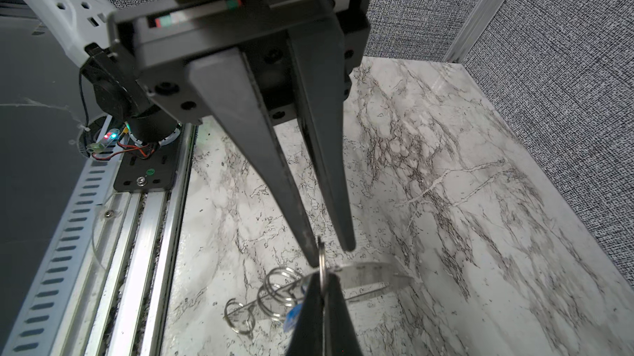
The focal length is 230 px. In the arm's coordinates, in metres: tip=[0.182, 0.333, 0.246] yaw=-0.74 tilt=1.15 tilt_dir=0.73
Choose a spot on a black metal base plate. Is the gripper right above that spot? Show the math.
Black metal base plate: at (157, 168)
Going straight down, the gripper lands at: (282, 331)
Offset right in the picture ≈ -0.201 m
Offset up in the picture ≈ 0.183 m
Picture right, in the arm's axes = (cos(yaw), sin(yaw)) = (cos(-0.74), sin(-0.74)) = (0.738, -0.674)
Picture up, in the arm's axes = (-sin(yaw), cos(yaw)) = (0.674, 0.738)
Move = offset right × picture right + offset up × picture up = -0.201 × (0.738, -0.674) + 0.183 × (0.674, 0.738) = (-0.025, 0.271) m
Goal = tip + move = (0.182, 0.333) + (-0.025, 0.271) = (0.157, 0.604) m
Distance to move = √((-0.025)² + 0.271²) = 0.272 m
Lined up (within 0.02 m)? 0.272 ≥ 0.02, so no
